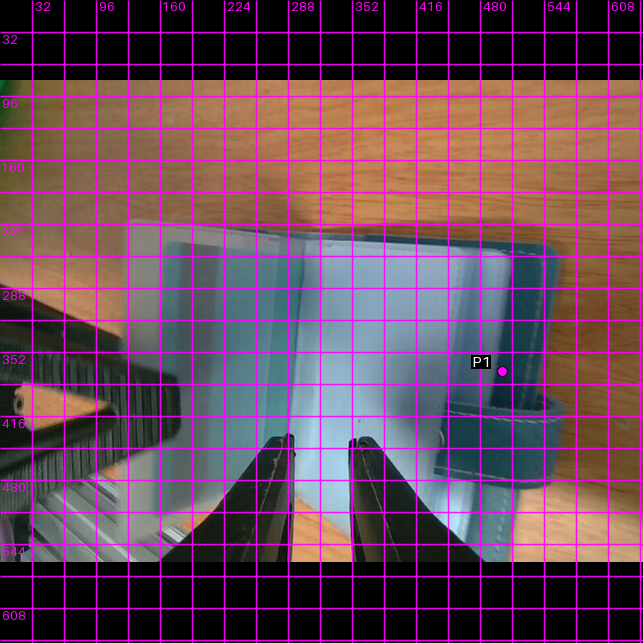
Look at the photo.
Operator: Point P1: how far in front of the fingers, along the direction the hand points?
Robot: about 0.024m
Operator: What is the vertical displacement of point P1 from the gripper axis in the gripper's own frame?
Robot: up by 0.009m
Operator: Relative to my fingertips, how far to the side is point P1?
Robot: right by 0.052m
